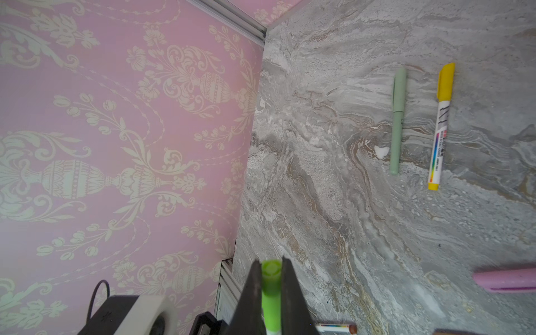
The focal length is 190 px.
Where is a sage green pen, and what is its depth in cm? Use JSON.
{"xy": [399, 85], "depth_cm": 26.1}
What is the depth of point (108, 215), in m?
0.45
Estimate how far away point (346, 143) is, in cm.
32.7
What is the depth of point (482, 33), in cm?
21.0
